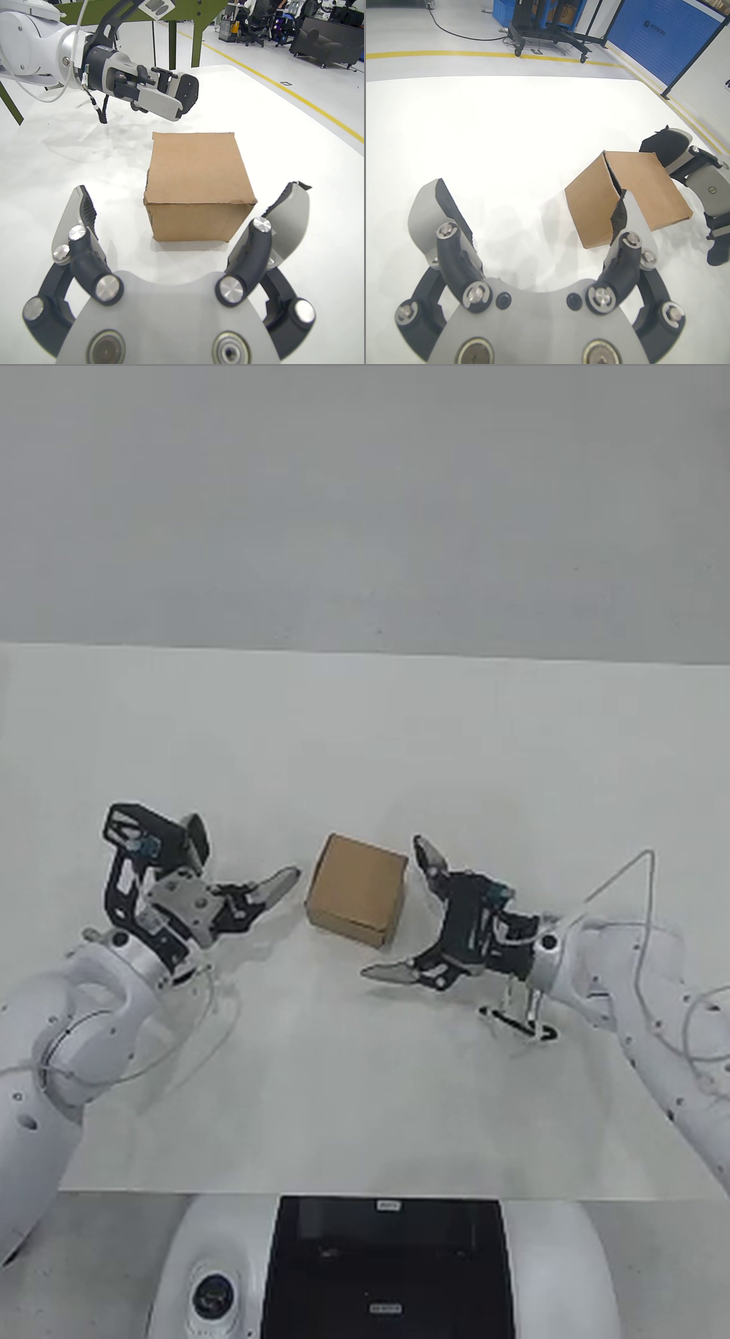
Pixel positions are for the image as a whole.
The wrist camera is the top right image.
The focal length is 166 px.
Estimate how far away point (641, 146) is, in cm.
20.1
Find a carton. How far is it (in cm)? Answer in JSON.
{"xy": [640, 193], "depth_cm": 14.5}
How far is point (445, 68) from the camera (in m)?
1.276
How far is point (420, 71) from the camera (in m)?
1.173
